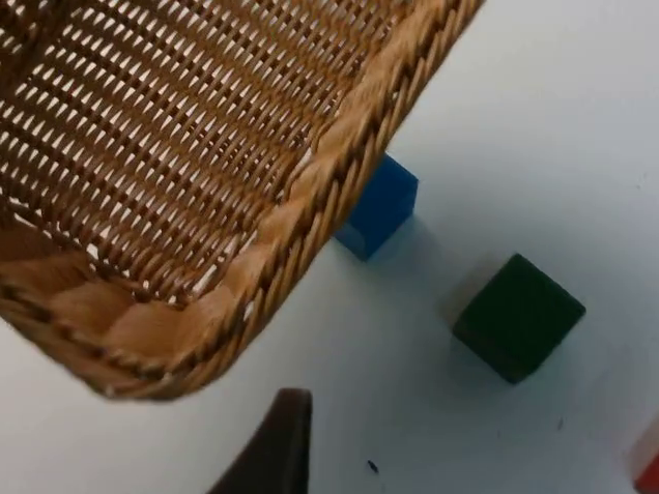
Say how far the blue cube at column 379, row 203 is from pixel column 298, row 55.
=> Approximately 10 cm
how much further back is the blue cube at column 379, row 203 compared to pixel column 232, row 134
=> Approximately 6 cm
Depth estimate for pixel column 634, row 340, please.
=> Approximately 39 cm
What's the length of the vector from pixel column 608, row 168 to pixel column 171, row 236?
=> Approximately 30 cm
